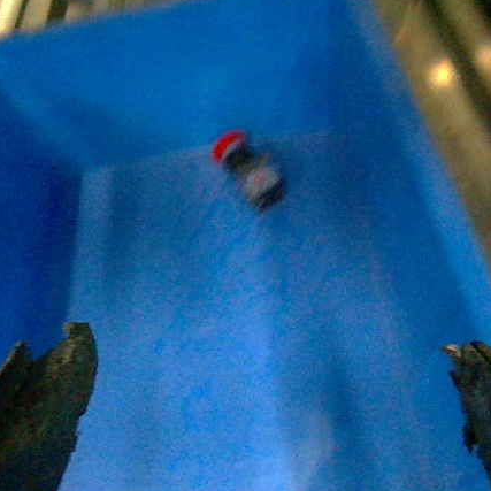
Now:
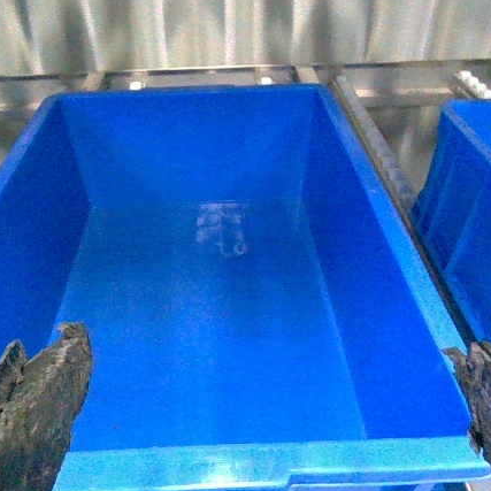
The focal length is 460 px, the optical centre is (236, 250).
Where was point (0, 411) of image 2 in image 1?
on the gripper
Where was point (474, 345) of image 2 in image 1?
on the gripper
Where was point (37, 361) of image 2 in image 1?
on the gripper
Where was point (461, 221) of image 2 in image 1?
out of view
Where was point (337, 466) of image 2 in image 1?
out of view
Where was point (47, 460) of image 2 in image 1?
on the gripper
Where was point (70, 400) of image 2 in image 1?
on the gripper
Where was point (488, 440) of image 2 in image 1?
on the gripper
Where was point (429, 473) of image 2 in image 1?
out of view
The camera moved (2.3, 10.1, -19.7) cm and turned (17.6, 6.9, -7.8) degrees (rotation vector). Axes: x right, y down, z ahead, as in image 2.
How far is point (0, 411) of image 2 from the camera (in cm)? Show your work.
Match in image 1: it moves with the camera, so can't triangulate
Estimated depth ≈ 7.4 cm
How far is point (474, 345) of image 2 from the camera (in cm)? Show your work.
Match in image 1: it moves with the camera, so can't triangulate
Estimated depth ≈ 9.6 cm
